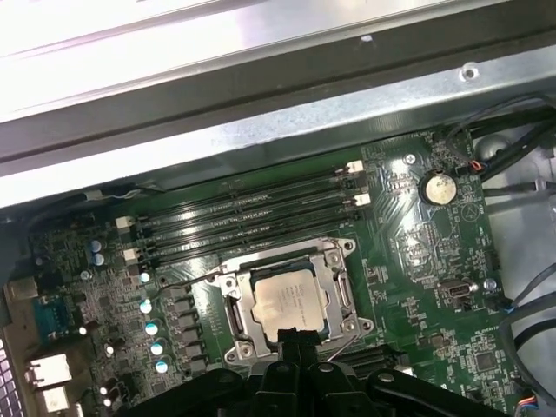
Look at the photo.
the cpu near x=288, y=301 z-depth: 22.7 centimeters
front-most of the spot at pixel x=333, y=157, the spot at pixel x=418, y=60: the spot at pixel x=418, y=60
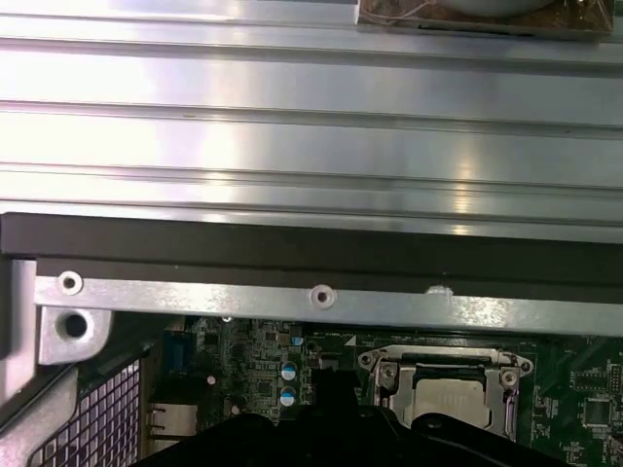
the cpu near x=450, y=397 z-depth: 22.1 centimeters
